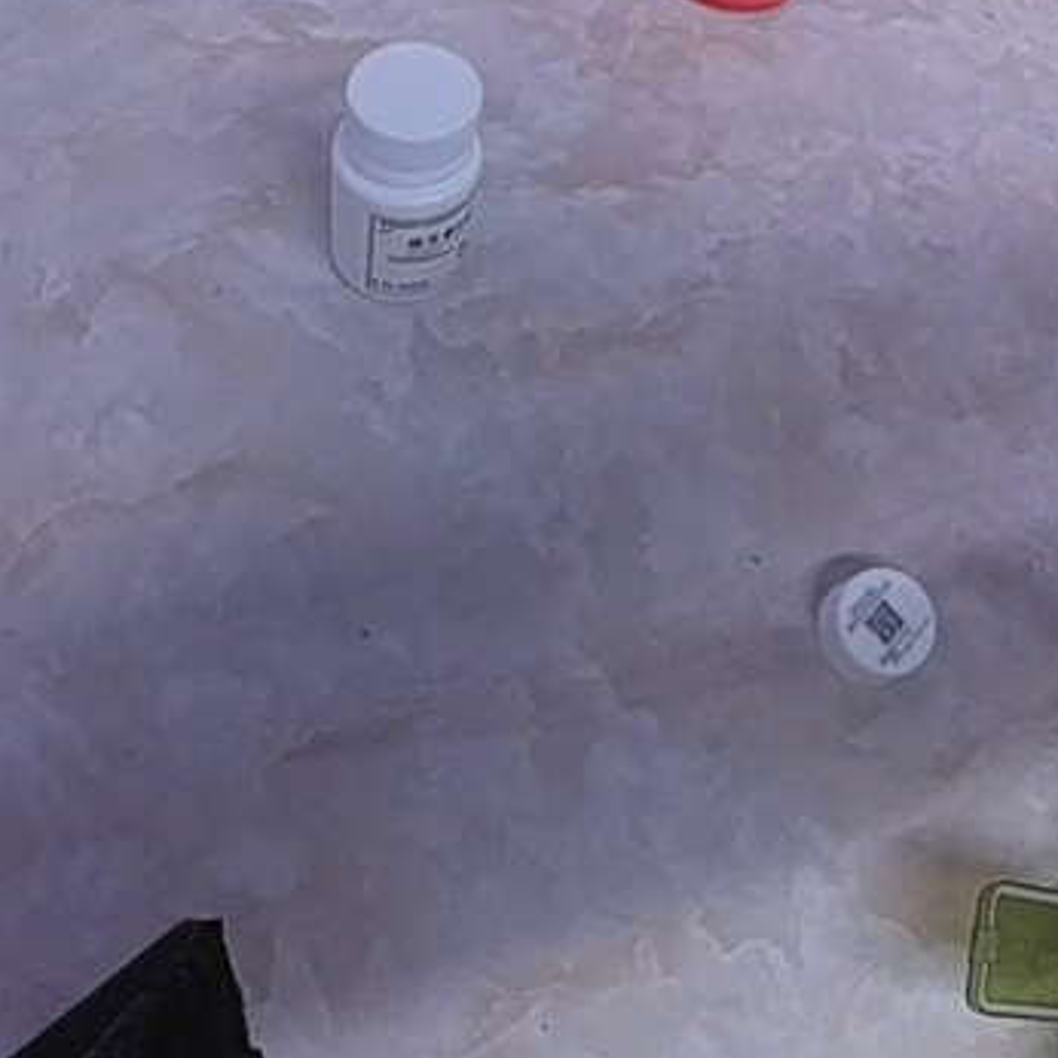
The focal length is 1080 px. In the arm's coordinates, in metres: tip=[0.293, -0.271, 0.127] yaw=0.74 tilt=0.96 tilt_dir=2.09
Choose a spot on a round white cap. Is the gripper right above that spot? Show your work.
Round white cap: pixel (876, 619)
Going straight down, the gripper lands at: (523, 974)
Offset right in the picture ≈ 0.076 m
Offset up in the picture ≈ 0.077 m
Picture right, in the arm's axes = (cos(yaw), sin(yaw)) = (cos(0.74), sin(0.74)) = (0.738, 0.674)
Picture up, in the arm's axes = (-sin(yaw), cos(yaw)) = (-0.674, 0.738)
Move = offset right · picture right + offset up · picture up = 0.076 · (0.738, 0.674) + 0.077 · (-0.674, 0.738) = (0.004, 0.108) m
Goal = tip + move = (0.293, -0.271) + (0.004, 0.108) = (0.297, -0.163) m
Length of the move = √(0.004² + 0.108²) = 0.108 m
Lined up (within 0.02 m)? 0.108 ≥ 0.02, so no
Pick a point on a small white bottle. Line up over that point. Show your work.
Small white bottle: pixel (408, 157)
Going straight down, the gripper lands at: (523, 974)
Offset right in the picture ≈ -0.037 m
Offset up in the picture ≈ 0.152 m
Picture right, in the arm's axes = (cos(yaw), sin(yaw)) = (cos(0.74), sin(0.74)) = (0.738, 0.674)
Picture up, in the arm's axes = (-sin(yaw), cos(yaw)) = (-0.674, 0.738)
Move = offset right · picture right + offset up · picture up = -0.037 · (0.738, 0.674) + 0.152 · (-0.674, 0.738) = (-0.130, 0.087) m
Goal = tip + move = (0.293, -0.271) + (-0.130, 0.087) = (0.163, -0.184) m
Length of the move = √((-0.130)² + 0.087²) = 0.156 m
Already lined up (within 0.02 m)? 0.156 ≥ 0.02, so no
